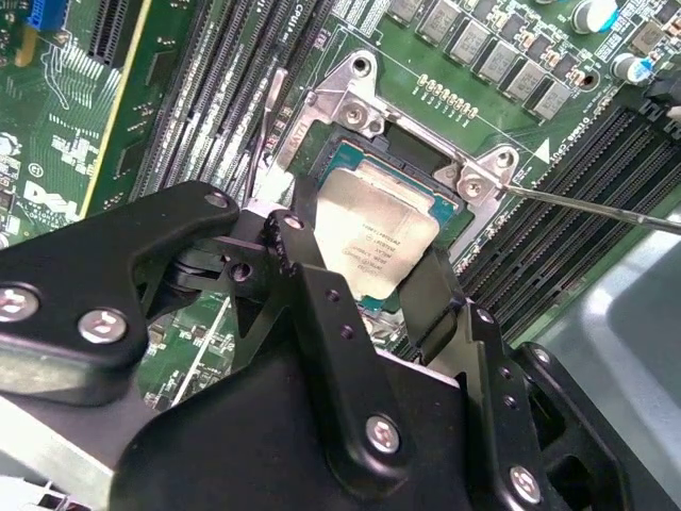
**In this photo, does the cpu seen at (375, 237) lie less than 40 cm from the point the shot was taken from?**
yes

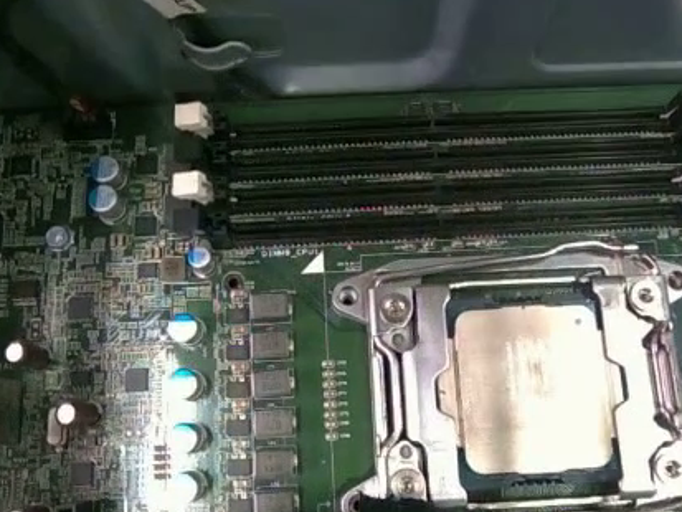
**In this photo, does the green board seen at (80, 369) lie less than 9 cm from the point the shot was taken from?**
no

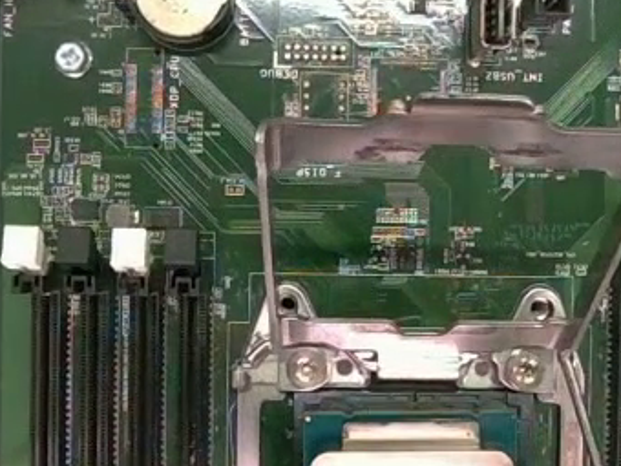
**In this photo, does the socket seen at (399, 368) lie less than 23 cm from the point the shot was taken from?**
yes

